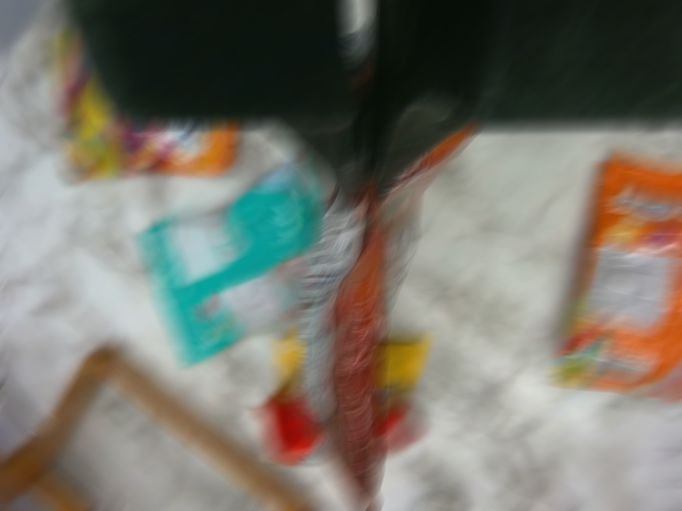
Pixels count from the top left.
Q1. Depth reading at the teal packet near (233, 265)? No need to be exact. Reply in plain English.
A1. From the lens, the teal packet near (233, 265) is about 36 cm away.

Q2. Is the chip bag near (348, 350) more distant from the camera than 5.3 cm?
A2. Yes.

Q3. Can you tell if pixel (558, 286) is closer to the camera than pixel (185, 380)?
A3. Yes.

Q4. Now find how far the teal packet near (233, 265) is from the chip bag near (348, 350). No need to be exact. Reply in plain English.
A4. From the chip bag near (348, 350) to the teal packet near (233, 265) it is 26 cm.

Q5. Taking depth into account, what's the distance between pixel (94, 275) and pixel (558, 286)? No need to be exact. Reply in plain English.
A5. A straight line from pixel (94, 275) to pixel (558, 286) would be 44 cm long.

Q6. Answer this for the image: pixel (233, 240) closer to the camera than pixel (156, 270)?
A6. Yes.

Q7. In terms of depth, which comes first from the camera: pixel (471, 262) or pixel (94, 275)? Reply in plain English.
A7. Comparing pixel (471, 262) and pixel (94, 275), the smaller distance from the camera belongs to pixel (471, 262).

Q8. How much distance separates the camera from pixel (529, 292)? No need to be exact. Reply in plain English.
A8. The camera sees pixel (529, 292) at a depth of 35 cm.

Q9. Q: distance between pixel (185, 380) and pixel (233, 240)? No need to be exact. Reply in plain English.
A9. The straight-line distance between pixel (185, 380) and pixel (233, 240) is 17 cm.

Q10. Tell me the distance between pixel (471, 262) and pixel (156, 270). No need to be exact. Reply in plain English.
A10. The 3D distance between pixel (471, 262) and pixel (156, 270) comes to 30 cm.

